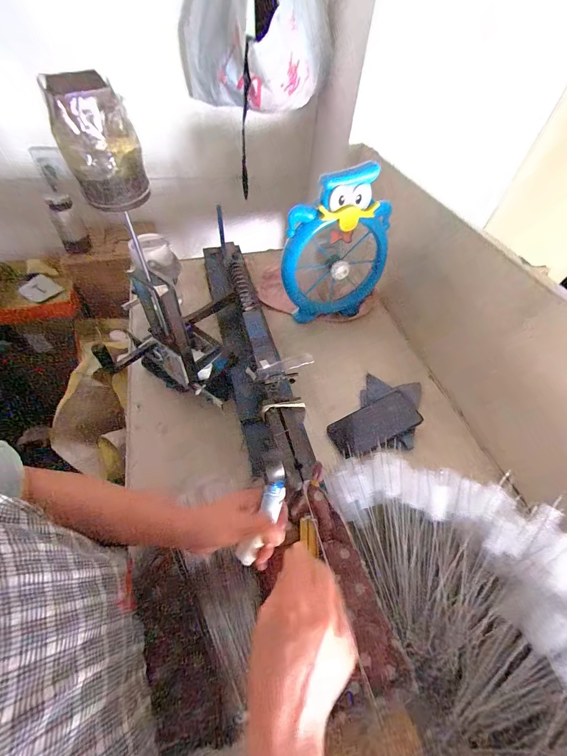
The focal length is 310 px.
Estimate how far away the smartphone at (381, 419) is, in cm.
57.3
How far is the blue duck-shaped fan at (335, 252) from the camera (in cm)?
65.2
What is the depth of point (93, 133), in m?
0.237
